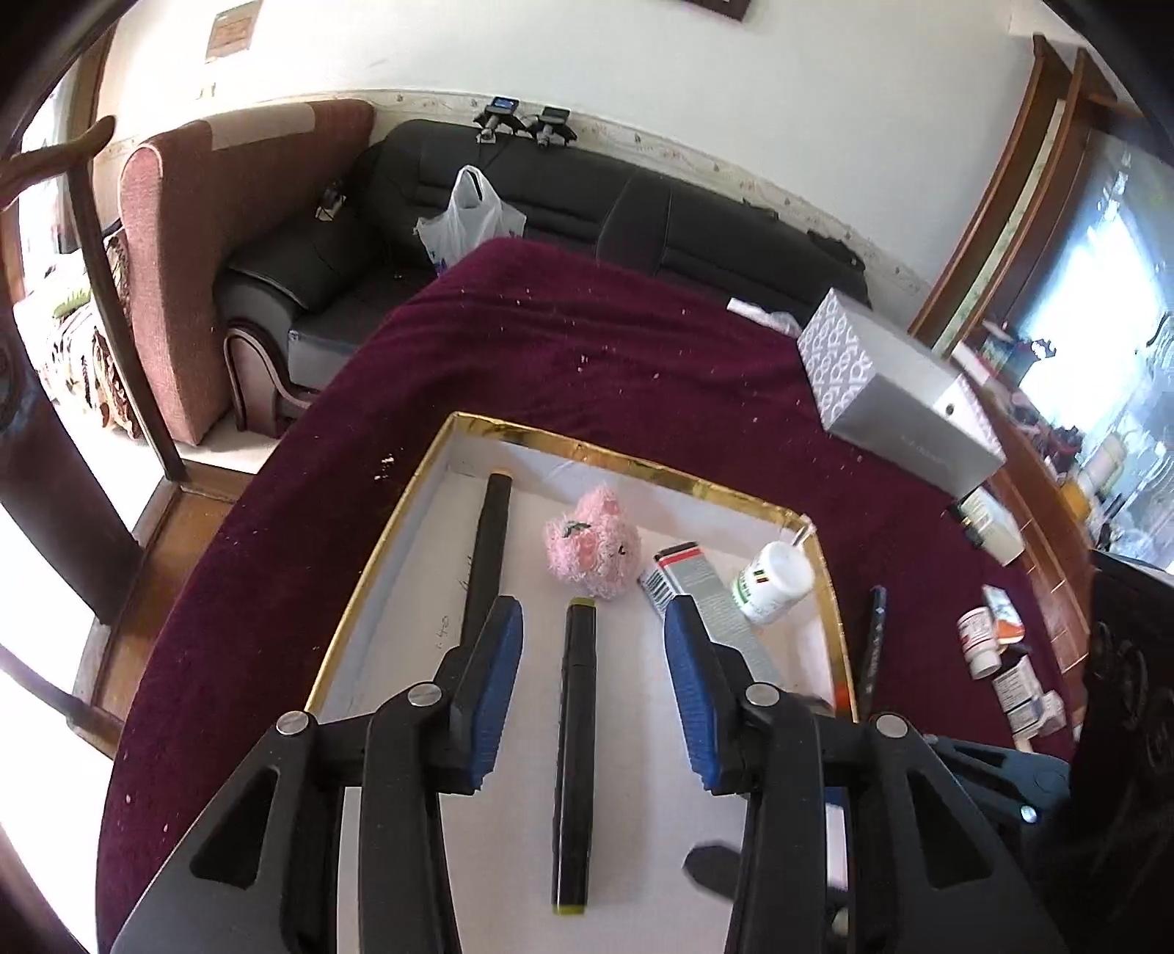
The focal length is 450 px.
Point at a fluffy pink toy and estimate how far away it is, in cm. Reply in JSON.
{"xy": [593, 544], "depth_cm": 20.1}
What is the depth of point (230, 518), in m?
0.174
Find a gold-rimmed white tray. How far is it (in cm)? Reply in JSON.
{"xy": [401, 621], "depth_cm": 17.8}
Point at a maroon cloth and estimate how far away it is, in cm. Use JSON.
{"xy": [540, 336], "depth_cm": 36.7}
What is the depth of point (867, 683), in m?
0.218
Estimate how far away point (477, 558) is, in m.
0.201
